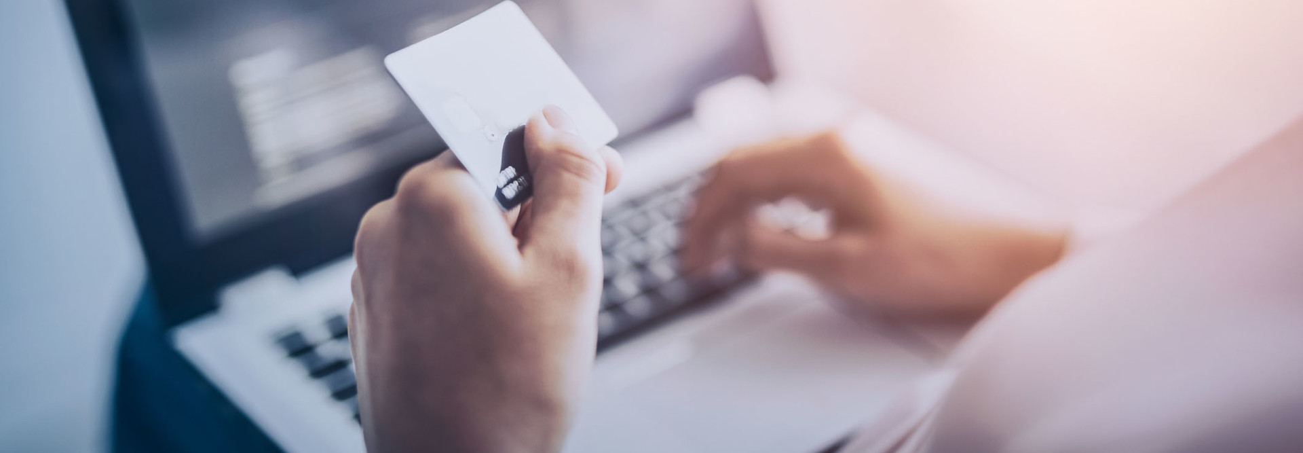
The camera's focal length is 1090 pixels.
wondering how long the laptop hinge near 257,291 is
About 4.2cm
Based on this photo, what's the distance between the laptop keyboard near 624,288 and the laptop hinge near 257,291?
About 18.7cm
